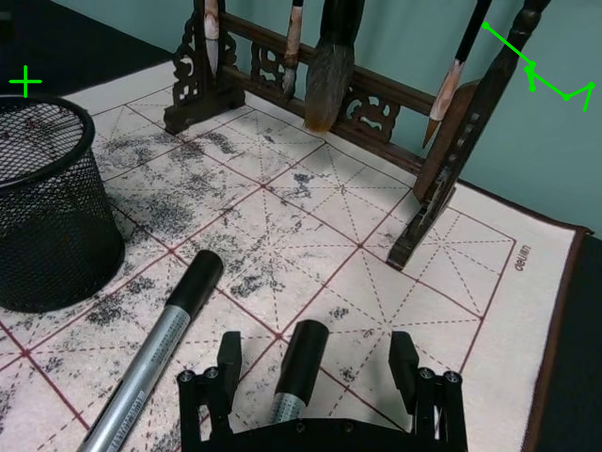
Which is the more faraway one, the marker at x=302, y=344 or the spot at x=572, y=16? That would be the spot at x=572, y=16.
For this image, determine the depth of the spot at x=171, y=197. 11.7 in or so.
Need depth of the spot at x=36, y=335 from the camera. Approximately 8.1 in.
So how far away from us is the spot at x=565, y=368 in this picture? Somewhere near 8.9 in.
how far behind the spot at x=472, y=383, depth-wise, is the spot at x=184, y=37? by 4.1 in
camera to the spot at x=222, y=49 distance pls Approximately 12.8 in.
